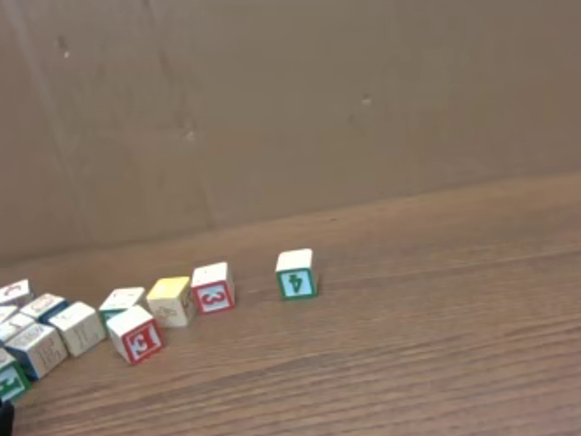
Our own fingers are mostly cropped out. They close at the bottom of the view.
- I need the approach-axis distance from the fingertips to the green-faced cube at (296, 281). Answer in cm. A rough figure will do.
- around 34 centimetres
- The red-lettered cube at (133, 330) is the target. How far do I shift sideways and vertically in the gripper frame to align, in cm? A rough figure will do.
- 14 centimetres to the left; 19 centimetres down
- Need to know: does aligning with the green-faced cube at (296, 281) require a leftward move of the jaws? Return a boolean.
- true
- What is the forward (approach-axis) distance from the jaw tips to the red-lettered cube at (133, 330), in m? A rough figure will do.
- around 0.29 metres
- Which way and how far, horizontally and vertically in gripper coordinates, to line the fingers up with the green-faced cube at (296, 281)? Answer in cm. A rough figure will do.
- 2 centimetres to the left; 18 centimetres down
